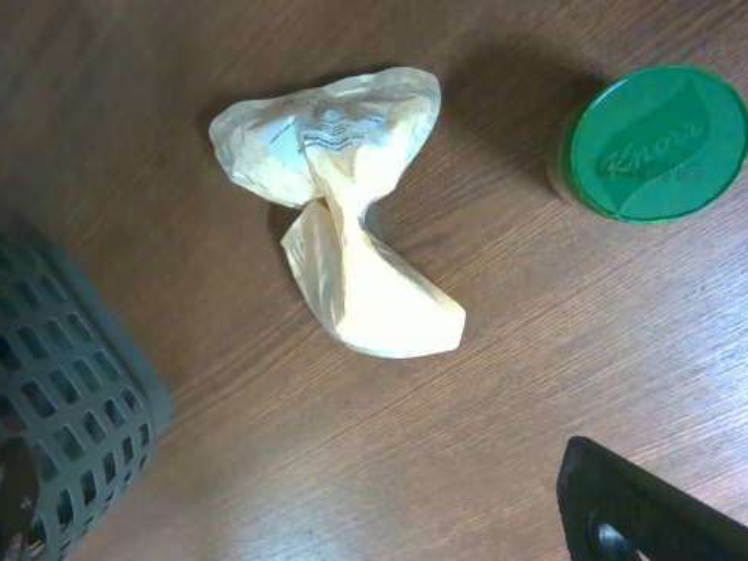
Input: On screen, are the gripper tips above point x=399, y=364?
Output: No.
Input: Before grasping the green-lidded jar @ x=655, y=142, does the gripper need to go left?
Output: no
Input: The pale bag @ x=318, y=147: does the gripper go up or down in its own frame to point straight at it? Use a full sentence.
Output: To aim directly at the pale bag @ x=318, y=147, the end effector must shift, in its own frame, up.
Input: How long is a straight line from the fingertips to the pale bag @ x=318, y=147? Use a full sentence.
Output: Right now, the pale bag @ x=318, y=147 is 20.4 centimetres from the gripper tips.
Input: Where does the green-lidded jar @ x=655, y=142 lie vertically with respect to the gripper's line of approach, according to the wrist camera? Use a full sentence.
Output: In the tool frame, the up-or-down offset from the tool line to the green-lidded jar @ x=655, y=142 is 3.5 centimetres up.
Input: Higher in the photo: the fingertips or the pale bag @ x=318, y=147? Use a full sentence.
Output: The pale bag @ x=318, y=147 is higher in the photo.
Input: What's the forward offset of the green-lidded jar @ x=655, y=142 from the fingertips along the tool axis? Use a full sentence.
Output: Along the gripper's pointing direction, the green-lidded jar @ x=655, y=142 lies ahead of the fingertips by 14.8 centimetres.
